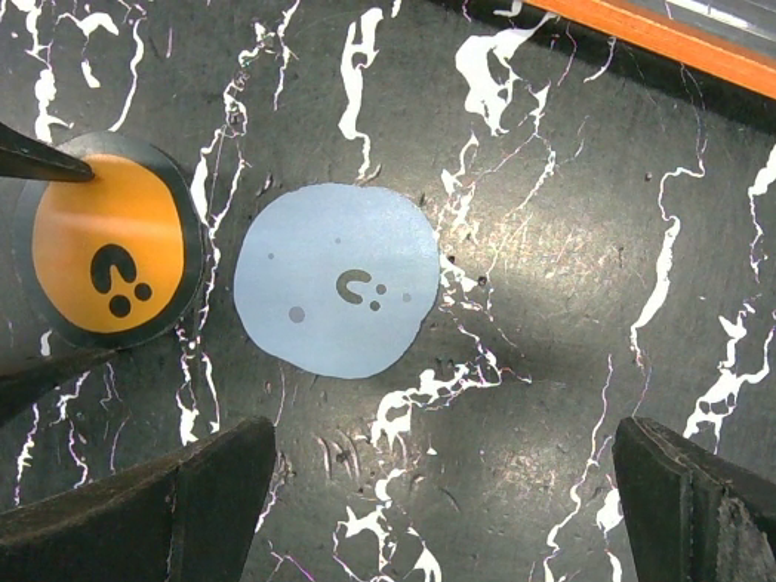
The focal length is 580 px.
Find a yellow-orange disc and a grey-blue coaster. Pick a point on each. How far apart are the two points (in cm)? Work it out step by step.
Yellow-orange disc: at (113, 225), depth ~ 24.5 cm
Grey-blue coaster: at (336, 262), depth ~ 24.7 cm
Gap in the image plane ~ 9.6 cm
Depth gap = 24.7 - 24.5 = 0.2 cm
Total distance = sqrt(gap in the image plane**2 + depth gap**2) = sqrt(9.6**2 + 0.2**2) = 9.6 cm
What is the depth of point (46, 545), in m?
0.068
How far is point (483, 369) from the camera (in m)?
0.253
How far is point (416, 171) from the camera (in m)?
0.242
